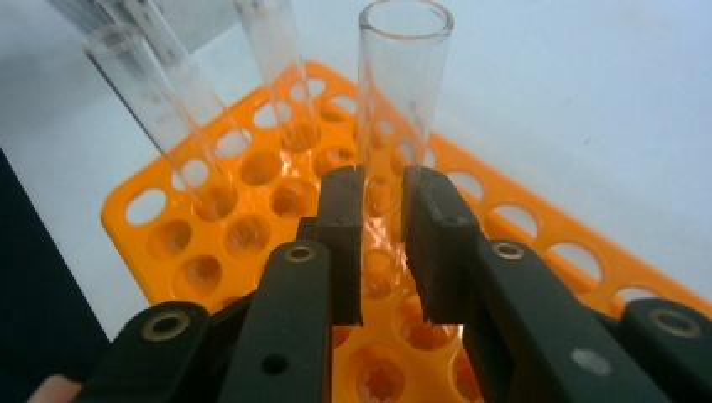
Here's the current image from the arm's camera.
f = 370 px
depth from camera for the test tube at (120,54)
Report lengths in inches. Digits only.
4
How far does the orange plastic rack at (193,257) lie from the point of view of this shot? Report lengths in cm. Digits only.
13
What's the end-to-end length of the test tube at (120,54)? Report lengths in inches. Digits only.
3
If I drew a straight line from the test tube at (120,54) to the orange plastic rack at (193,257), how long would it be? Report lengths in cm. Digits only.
7
